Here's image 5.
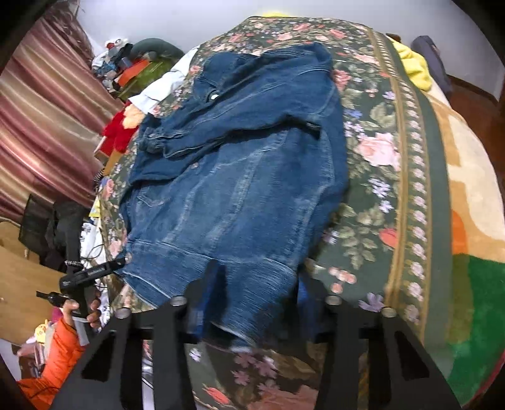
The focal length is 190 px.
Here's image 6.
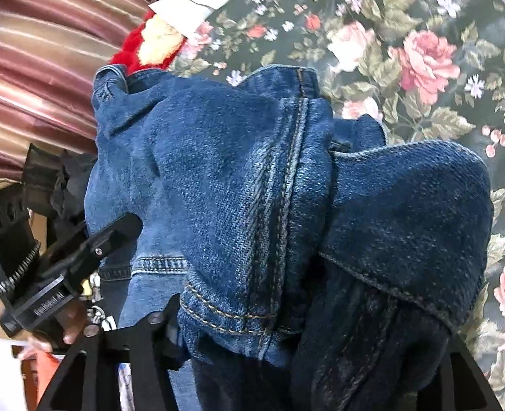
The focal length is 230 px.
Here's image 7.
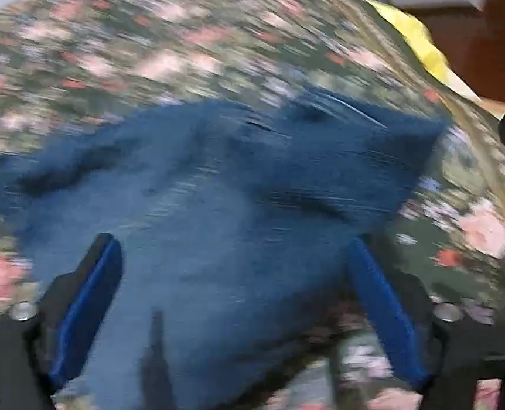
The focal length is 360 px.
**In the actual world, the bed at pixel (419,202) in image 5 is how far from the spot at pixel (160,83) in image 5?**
91.4cm

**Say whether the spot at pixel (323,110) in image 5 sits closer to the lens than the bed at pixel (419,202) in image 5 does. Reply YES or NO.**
NO

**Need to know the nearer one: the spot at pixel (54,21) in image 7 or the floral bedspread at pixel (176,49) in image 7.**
The floral bedspread at pixel (176,49) in image 7

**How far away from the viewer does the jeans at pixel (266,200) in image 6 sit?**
6.8cm

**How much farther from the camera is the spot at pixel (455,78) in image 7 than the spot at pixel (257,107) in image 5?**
25.1cm

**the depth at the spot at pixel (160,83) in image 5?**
61.8cm

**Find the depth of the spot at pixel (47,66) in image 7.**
47.3cm

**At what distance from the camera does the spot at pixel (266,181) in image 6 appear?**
6.9cm

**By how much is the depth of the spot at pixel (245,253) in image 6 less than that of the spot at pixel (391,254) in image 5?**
5.3cm

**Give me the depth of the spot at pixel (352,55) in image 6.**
14.5cm

